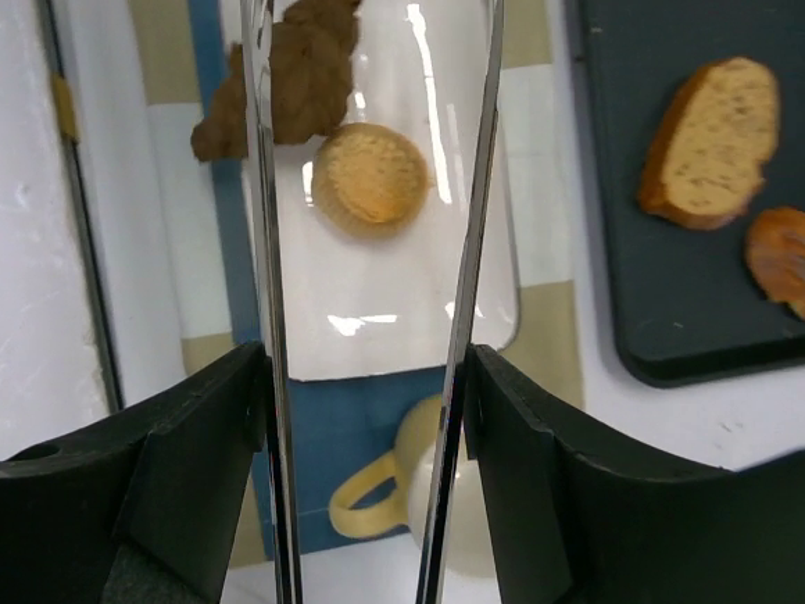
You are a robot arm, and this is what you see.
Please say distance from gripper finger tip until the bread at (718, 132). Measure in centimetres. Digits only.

32.0

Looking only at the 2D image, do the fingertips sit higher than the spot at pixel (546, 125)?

no

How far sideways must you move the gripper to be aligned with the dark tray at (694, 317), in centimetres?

right by 21.9

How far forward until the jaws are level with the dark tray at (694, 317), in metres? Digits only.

0.145

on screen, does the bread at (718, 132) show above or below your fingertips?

above

